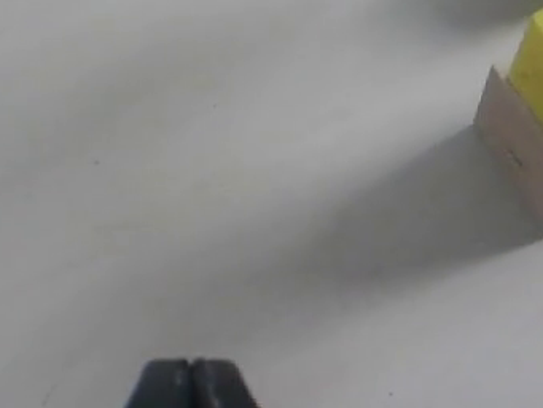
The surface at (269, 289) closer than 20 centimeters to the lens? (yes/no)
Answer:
No.
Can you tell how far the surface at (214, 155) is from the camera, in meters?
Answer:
Approximately 0.498 meters.
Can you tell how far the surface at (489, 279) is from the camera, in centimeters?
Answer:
Approximately 45.5 centimeters.
